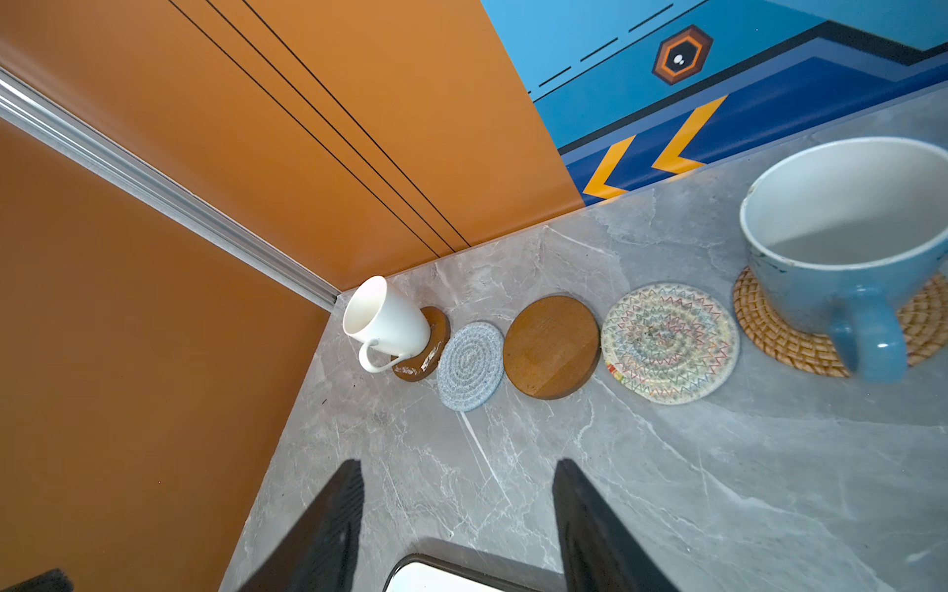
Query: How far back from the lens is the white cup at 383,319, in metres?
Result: It's 0.405 metres away.
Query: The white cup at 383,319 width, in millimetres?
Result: Probably around 87 millimetres.
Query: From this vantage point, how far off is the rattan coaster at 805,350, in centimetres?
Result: Roughly 23.5 centimetres from the viewpoint.
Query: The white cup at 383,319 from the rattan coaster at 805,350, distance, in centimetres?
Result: Somewhere around 37.9 centimetres.
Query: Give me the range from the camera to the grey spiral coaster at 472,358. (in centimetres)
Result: Approximately 41.8 centimetres.
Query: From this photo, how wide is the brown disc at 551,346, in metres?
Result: About 0.104 metres.
